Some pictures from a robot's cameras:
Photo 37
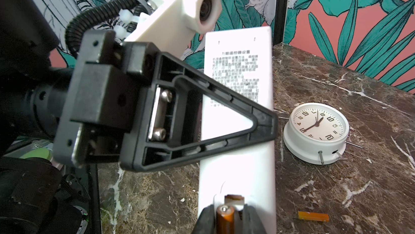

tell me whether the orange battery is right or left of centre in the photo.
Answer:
right
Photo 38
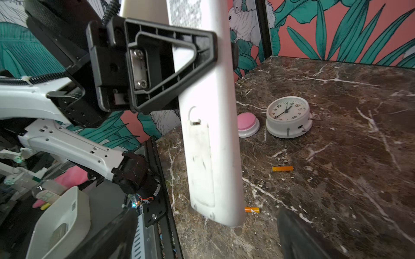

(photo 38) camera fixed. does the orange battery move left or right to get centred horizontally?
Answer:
left
